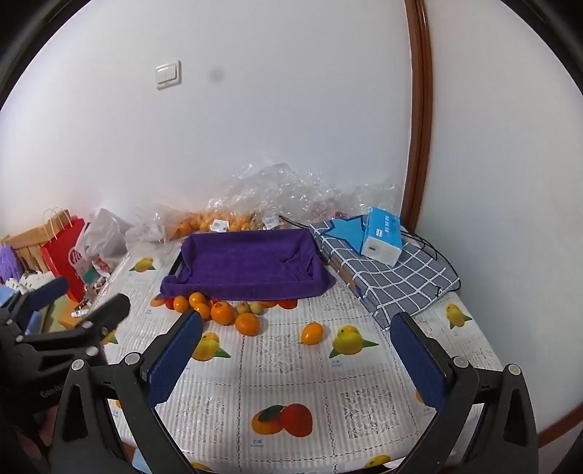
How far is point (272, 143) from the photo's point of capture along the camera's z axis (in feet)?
2.07

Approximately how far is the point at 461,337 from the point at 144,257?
80.4 centimetres

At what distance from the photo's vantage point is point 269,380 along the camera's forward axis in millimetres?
292

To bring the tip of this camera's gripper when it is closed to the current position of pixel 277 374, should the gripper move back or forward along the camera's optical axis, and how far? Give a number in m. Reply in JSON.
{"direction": "forward", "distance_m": 0.171}

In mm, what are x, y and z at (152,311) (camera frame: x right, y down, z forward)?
(-307, 137, 392)

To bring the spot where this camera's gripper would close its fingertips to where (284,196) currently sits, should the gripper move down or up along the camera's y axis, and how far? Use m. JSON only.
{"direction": "up", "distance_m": 0.194}

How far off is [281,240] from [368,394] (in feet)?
1.39

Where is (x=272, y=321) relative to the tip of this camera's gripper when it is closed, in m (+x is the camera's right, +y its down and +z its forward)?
(-0.045, 0.098, 0.264)

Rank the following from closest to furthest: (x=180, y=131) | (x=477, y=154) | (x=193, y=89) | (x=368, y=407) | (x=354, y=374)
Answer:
(x=368, y=407) → (x=354, y=374) → (x=477, y=154) → (x=193, y=89) → (x=180, y=131)

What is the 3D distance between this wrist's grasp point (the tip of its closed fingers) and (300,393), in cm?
22.9

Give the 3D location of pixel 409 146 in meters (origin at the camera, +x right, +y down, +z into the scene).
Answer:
(0.396, -0.352, 0.651)

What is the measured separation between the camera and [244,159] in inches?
25.49

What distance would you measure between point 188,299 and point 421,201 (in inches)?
30.64

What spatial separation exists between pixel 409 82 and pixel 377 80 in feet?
0.40

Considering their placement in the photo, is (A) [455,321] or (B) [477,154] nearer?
(A) [455,321]

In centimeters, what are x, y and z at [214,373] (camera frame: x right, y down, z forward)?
(-12.8, 19.8, 29.6)

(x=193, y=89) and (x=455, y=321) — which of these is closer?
(x=455, y=321)

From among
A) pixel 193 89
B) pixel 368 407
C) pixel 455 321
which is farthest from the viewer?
pixel 193 89

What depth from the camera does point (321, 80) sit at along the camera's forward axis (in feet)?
1.73

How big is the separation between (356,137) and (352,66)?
24.2cm

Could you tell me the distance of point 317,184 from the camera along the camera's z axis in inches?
26.88

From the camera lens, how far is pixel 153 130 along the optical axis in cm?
54.9

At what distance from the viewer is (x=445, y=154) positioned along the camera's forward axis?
525 millimetres

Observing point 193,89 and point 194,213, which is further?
point 194,213

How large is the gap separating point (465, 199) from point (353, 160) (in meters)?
0.38

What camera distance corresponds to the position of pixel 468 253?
49.3cm

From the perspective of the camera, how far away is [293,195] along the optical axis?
0.68 m
